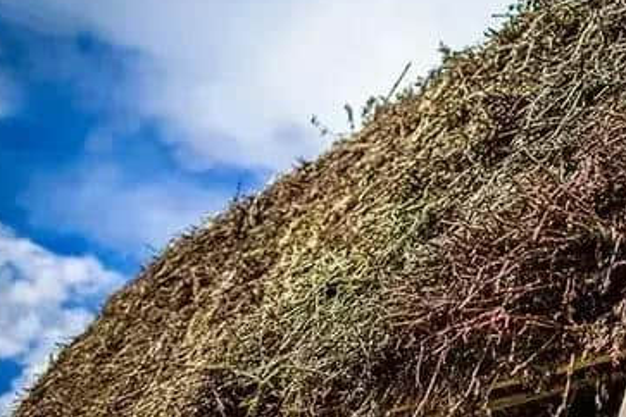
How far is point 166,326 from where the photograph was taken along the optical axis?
7.39 meters

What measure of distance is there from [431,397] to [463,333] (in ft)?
1.35

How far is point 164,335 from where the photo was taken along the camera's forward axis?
715cm

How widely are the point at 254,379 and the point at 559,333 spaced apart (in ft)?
7.55

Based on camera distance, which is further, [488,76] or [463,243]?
[488,76]

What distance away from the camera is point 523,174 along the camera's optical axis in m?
3.69

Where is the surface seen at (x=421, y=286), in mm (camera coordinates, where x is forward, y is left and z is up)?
(3777, -544, -394)

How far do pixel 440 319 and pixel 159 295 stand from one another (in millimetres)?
5416

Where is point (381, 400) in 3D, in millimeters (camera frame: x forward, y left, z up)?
(3817, -348, -966)

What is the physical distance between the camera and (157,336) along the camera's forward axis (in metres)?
7.32

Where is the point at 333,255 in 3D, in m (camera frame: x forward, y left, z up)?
(5.21, -0.14, -0.32)

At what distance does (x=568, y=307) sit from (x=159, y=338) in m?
4.84

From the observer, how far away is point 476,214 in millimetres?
3747

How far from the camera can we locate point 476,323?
3.26 meters

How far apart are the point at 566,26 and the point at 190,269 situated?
499cm

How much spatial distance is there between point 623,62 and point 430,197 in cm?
135

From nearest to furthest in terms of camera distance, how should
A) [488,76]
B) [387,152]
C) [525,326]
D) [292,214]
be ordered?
[525,326], [488,76], [387,152], [292,214]

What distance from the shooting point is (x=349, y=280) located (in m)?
4.72

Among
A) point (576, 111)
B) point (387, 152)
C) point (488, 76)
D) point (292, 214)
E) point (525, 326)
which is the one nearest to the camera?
point (525, 326)

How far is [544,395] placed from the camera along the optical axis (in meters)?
3.29

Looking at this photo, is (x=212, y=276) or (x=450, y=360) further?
(x=212, y=276)

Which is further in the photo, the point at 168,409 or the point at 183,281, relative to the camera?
the point at 183,281

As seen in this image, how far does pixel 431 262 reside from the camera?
3866 mm
